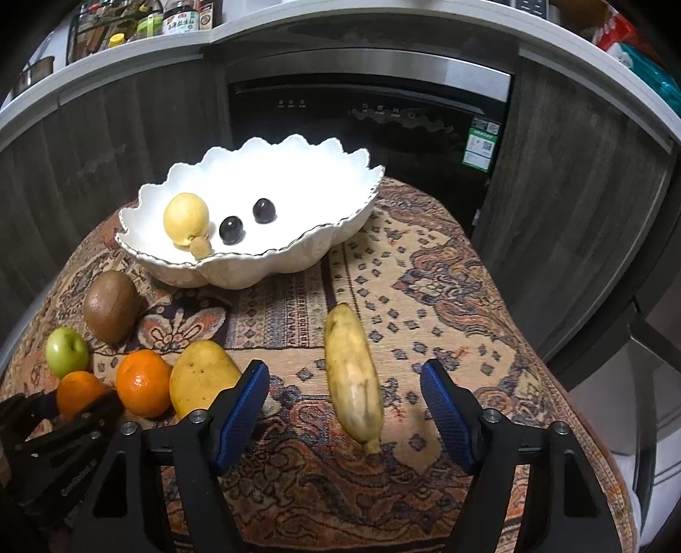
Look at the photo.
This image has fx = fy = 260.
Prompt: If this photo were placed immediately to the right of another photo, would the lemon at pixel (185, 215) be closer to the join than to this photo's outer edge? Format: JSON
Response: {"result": "yes"}

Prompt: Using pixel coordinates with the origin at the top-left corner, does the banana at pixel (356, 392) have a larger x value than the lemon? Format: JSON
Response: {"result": "yes"}

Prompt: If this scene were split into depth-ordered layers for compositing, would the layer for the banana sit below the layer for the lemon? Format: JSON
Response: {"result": "no"}

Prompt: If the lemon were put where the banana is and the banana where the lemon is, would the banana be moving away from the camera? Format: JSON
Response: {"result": "yes"}

